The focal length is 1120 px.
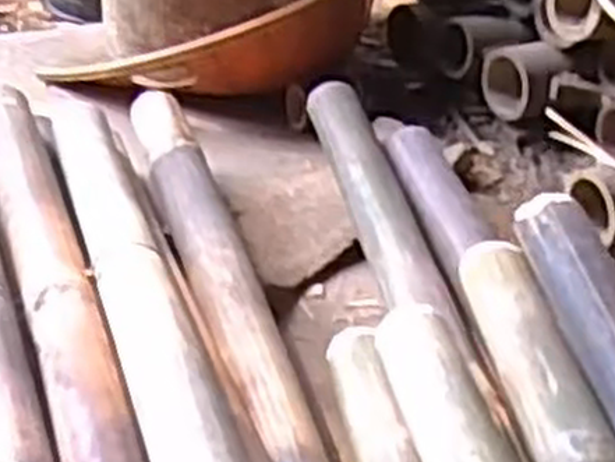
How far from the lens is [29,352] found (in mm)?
822

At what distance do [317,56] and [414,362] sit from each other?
600mm

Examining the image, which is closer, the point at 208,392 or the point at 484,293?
the point at 208,392

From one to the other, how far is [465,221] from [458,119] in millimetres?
291

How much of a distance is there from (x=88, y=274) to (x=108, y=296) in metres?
0.038

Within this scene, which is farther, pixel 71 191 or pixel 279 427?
pixel 71 191

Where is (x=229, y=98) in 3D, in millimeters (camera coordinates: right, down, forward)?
(-92, -156, 1307)

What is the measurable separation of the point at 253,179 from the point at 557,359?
452 millimetres

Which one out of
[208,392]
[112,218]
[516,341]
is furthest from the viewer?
[112,218]

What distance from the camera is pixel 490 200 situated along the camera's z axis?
1.188 m

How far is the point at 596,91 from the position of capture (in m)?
1.211

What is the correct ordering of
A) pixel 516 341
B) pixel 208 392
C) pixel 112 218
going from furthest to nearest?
pixel 112 218
pixel 516 341
pixel 208 392

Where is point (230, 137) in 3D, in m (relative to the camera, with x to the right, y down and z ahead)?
(-0.086, -0.105, 1.250)

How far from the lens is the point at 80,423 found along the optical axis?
0.733 metres

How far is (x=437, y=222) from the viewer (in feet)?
3.334

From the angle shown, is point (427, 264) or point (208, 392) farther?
point (427, 264)

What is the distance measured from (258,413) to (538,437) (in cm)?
19.4

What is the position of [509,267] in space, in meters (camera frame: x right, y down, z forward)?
(0.155, 0.027, 0.872)

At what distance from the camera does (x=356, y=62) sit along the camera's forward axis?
1375 mm

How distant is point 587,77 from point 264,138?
35.9 centimetres

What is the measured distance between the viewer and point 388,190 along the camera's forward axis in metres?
1.043

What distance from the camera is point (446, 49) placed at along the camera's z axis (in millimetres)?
1295

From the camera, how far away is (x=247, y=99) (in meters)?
1.324
